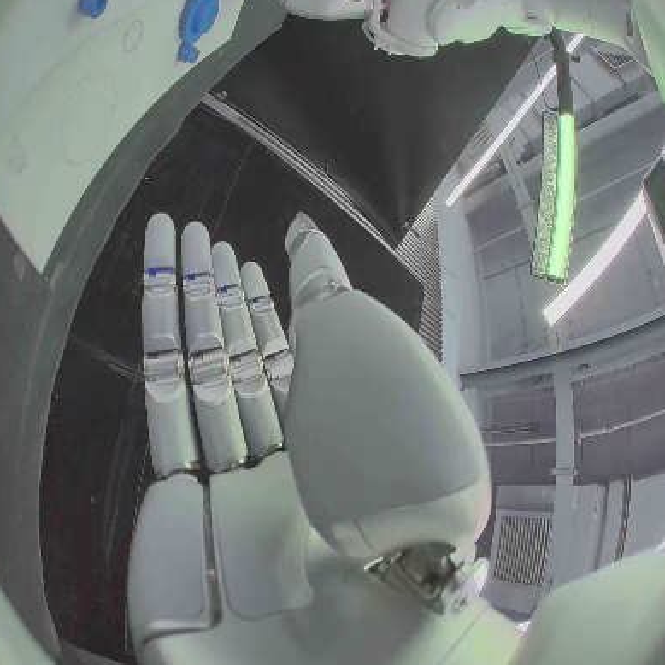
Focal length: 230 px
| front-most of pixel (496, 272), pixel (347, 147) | pixel (347, 147) |
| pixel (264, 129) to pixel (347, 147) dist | 0.5 m |
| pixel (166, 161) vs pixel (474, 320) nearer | pixel (166, 161) |
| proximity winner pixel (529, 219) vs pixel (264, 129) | pixel (264, 129) |
